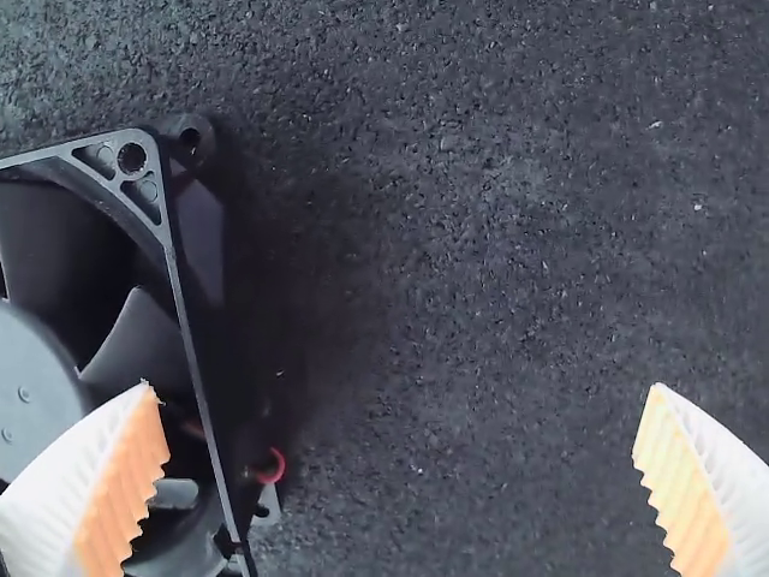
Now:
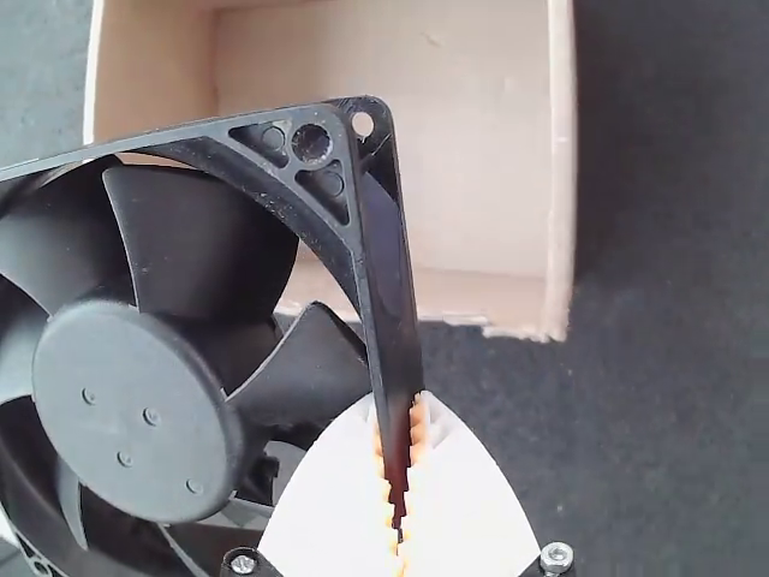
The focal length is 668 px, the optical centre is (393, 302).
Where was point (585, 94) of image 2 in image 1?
out of view
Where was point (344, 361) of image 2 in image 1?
moved
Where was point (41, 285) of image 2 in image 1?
out of view
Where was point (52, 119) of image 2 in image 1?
out of view
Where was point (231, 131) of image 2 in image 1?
moved
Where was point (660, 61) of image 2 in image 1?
out of view
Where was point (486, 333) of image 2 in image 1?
out of view
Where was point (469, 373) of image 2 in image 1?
out of view
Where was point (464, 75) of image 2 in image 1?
out of view
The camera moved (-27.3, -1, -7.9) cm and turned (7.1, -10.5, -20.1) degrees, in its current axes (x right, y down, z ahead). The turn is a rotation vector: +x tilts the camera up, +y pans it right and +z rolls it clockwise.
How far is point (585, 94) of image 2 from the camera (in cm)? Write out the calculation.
Same point in image 1: out of view, so can't triangulate
Depth ≈ 25.1 cm
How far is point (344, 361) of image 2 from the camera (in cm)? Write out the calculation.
Same point in image 1: it moved, so can't triangulate
Depth ≈ 14.5 cm
